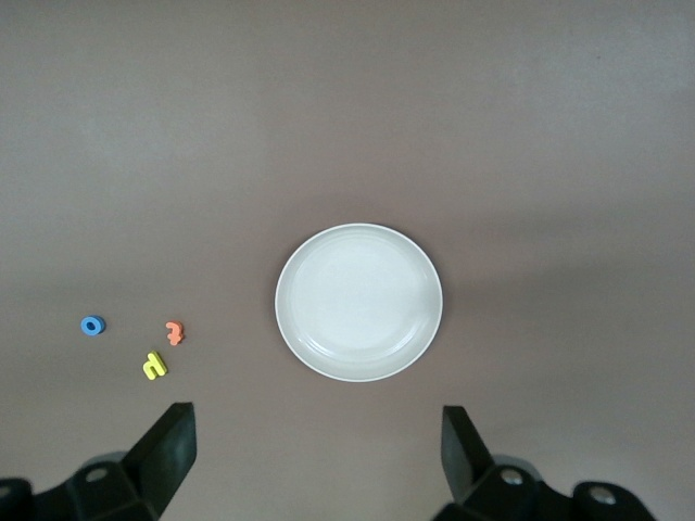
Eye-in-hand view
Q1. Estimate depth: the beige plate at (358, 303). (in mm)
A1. Approximately 519 mm.

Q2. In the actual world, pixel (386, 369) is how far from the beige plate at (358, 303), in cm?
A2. I get 9.0 cm.

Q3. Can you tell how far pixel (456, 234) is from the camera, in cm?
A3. Roughly 50.2 cm from the viewpoint.

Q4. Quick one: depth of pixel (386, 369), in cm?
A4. Roughly 52.5 cm from the viewpoint.

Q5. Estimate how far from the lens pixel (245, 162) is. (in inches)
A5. Close to 19.0 in.

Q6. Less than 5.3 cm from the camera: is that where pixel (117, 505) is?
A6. No

